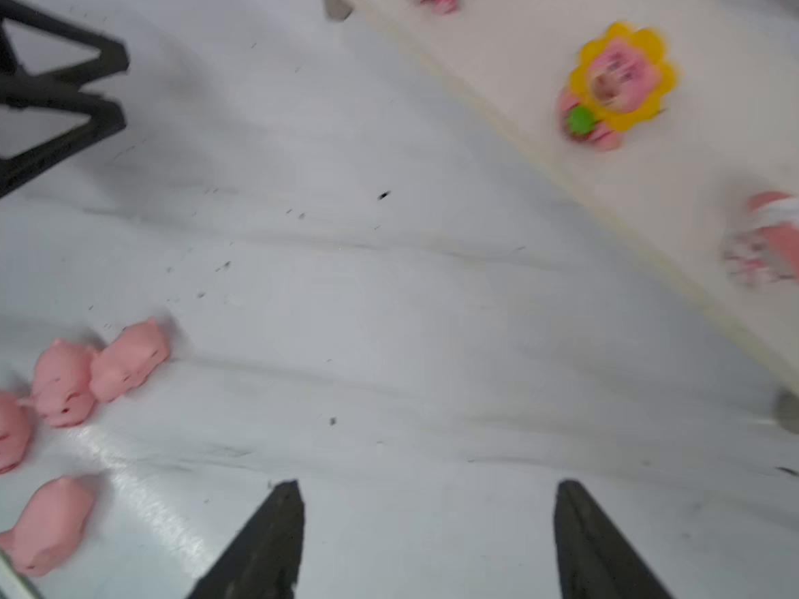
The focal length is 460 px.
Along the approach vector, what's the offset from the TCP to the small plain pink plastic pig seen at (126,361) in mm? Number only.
156
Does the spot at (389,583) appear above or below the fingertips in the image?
below
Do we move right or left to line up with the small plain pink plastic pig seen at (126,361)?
left
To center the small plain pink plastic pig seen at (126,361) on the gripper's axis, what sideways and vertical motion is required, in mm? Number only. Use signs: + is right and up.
(-177, -95)
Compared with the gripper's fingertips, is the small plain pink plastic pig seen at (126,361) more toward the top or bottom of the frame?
top
